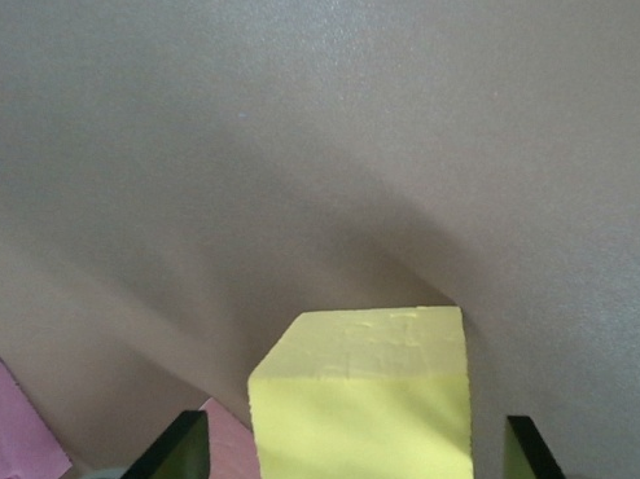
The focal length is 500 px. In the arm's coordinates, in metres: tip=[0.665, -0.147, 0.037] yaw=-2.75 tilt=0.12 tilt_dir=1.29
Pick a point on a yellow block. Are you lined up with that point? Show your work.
Yellow block: pixel (365, 427)
Going straight down, the gripper lands at: (357, 441)
Error right in the picture ~ 0.006 m
Error up in the picture ~ 0.017 m
Picture right, in the arm's axes = (cos(yaw), sin(yaw)) = (cos(-2.75), sin(-2.75)) = (-0.924, -0.382)
Picture up, in the arm's axes = (-sin(yaw), cos(yaw)) = (0.382, -0.924)
Move = error right * picture right + error up * picture up = 0.006 * (-0.924, -0.382) + 0.017 * (0.382, -0.924) = (0.001, -0.018) m
Target = tip + move = (0.665, -0.147) + (0.001, -0.018) = (0.666, -0.165) m
Length of the move = sqrt(0.001**2 + (-0.018)**2) = 0.018 m
Lined up (within 0.02 m)? 0.018 < 0.02, so yes
